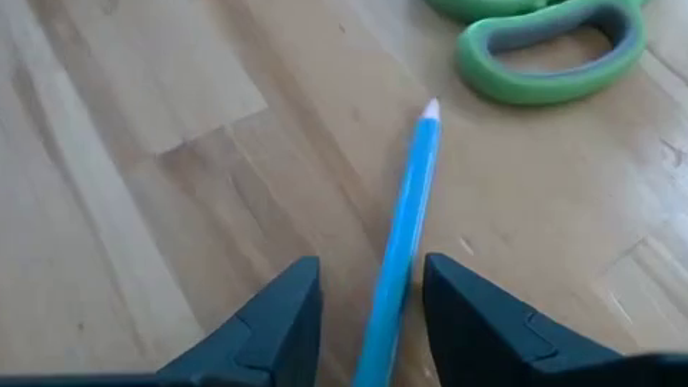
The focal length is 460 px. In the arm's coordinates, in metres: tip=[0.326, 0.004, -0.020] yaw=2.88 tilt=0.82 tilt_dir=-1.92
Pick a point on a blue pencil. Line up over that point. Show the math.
Blue pencil: at (406, 207)
Where the gripper would land: (370, 273)
Error right in the image ≈ 0.008 m
Error up in the image ≈ 0.015 m
Image right, in the arm's axes = (cos(yaw), sin(yaw)) = (cos(2.88), sin(2.88)) = (-0.966, 0.259)
Image up, in the arm's axes = (-sin(yaw), cos(yaw)) = (-0.259, -0.966)
Move = error right × image right + error up × image up = 0.008 × (-0.966, 0.259) + 0.015 × (-0.259, -0.966) = (-0.012, -0.012) m
Target = tip + move = (0.326, 0.004) + (-0.012, -0.012) = (0.314, -0.008) m
Length of the move = √((-0.012)² + (-0.012)²) = 0.017 m
Lined up before the move (within 0.02 m)? 0.017 < 0.02, so yes
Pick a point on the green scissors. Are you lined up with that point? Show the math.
Green scissors: at (545, 14)
Where the gripper would land: (370, 273)
Error right in the image ≈ 0.056 m
Error up in the image ≈ 0.081 m
Image right, in the arm's axes = (cos(yaw), sin(yaw)) = (cos(2.88), sin(2.88)) = (-0.966, 0.259)
Image up, in the arm's axes = (-sin(yaw), cos(yaw)) = (-0.259, -0.966)
Move = error right × image right + error up × image up = 0.056 × (-0.966, 0.259) + 0.081 × (-0.259, -0.966) = (-0.075, -0.064) m
Target = tip + move = (0.326, 0.004) + (-0.075, -0.064) = (0.251, -0.060) m
Length of the move = √((-0.075)² + (-0.064)²) = 0.099 m
Lined up (within 0.02 m)? 0.099 ≥ 0.02, so no
